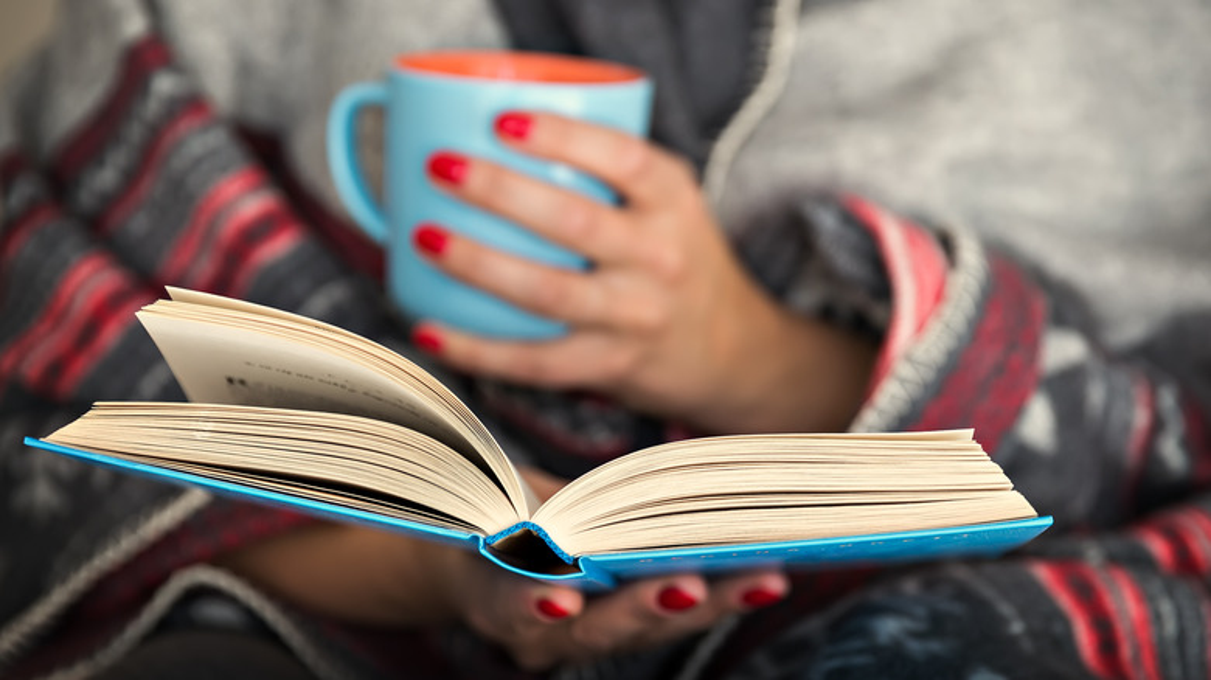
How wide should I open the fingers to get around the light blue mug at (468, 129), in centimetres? 9.5
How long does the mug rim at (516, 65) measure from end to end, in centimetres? 9.1
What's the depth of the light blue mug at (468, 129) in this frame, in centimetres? 51.4
